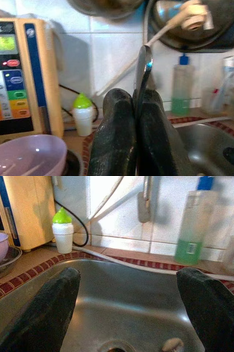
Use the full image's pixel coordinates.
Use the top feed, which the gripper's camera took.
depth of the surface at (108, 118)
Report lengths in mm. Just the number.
69
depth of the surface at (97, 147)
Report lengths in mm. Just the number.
60
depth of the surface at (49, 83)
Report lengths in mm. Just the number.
338
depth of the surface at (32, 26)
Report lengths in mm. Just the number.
304
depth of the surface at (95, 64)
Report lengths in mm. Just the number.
509
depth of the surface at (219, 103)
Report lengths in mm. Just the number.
541
